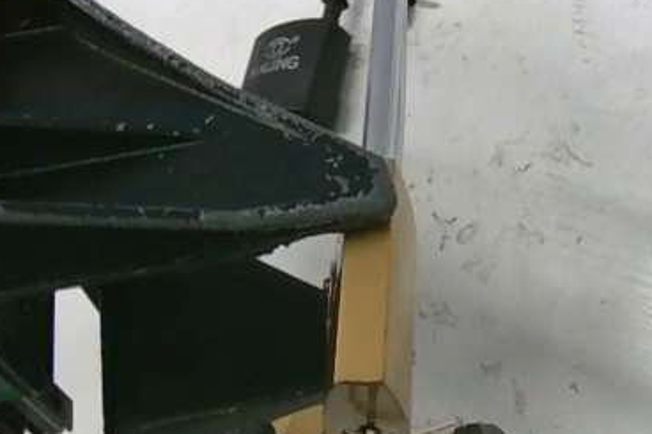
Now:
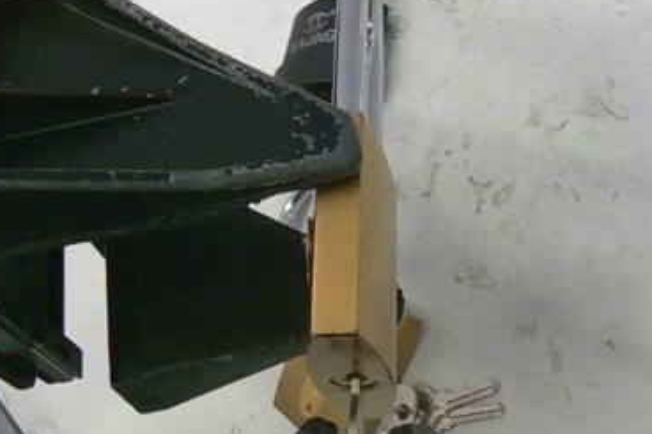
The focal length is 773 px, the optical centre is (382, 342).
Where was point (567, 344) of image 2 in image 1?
[531, 385]
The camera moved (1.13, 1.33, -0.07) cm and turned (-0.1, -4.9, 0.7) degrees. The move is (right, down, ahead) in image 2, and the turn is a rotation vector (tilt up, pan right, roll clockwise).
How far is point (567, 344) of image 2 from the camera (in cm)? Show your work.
Match in image 1: (531, 385)
Lens distortion: small
Corrected for the turn = (531, 385) rotated by (0.1, 4.9, -0.7) degrees = (601, 382)
Parallax in y = 382 − 344 = 38 px
Pixels from centre = 382 − 342 = 40 px
Depth = (focal length × move down − pixels from centre × move ahead) ÷ parallax = (773 × 1.33 − 40 × (-0.07)) ÷ 38 = (1028.09 − (-2.8)) ÷ 38 = 1030.89 ÷ 38 = 27.1 cm
